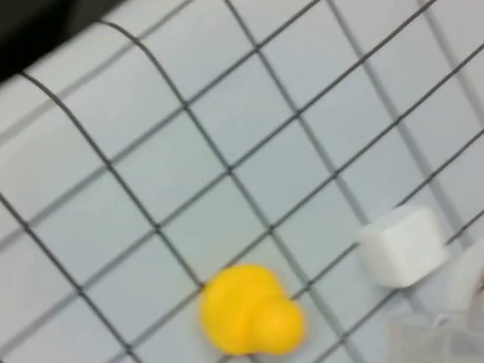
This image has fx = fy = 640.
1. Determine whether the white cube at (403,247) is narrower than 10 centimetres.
Yep
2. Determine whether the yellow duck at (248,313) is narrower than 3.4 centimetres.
Nope
